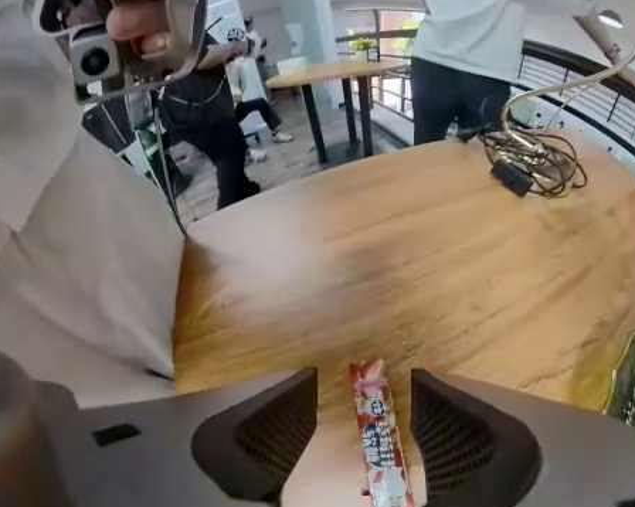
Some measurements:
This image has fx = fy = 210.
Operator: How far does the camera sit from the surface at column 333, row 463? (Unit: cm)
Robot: 11.0
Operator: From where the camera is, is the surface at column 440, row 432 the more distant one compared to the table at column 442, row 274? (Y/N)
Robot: N
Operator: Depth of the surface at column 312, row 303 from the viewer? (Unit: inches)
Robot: 7.5
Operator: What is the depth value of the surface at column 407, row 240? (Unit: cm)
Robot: 20.6
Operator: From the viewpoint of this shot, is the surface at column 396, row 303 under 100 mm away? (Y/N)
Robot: N
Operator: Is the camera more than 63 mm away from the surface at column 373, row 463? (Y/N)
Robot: Y
